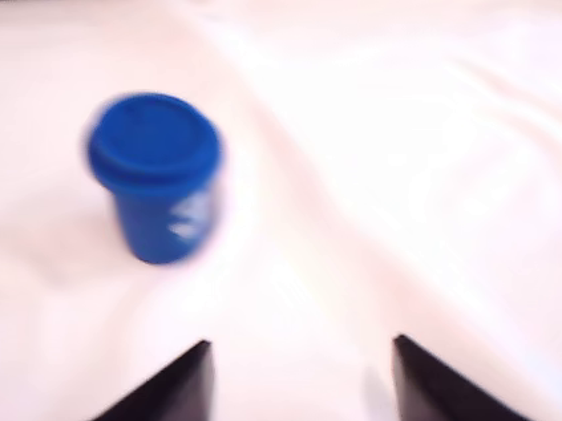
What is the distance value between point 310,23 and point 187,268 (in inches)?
6.57

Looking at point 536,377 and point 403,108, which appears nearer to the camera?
point 536,377

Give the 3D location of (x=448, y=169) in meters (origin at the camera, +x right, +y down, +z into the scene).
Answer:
(0.067, -0.017, 0.242)

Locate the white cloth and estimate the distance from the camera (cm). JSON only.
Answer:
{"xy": [484, 164], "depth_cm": 24.6}

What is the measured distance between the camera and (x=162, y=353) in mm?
176

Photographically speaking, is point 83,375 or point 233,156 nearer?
point 83,375

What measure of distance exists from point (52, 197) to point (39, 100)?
5.9 centimetres

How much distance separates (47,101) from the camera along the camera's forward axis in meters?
0.250

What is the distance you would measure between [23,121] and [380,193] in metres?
0.144

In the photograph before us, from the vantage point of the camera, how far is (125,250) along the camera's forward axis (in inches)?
7.89

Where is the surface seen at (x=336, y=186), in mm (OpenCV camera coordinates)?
(21, -9, 229)

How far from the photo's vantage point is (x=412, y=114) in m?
0.264

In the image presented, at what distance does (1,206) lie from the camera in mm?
208

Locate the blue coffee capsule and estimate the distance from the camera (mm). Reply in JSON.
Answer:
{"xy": [157, 174], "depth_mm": 155}

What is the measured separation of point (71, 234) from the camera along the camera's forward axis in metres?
0.203

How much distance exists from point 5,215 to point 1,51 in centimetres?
10.3

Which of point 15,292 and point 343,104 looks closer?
point 15,292

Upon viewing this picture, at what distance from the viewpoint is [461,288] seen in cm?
20.1

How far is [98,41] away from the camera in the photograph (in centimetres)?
28.2
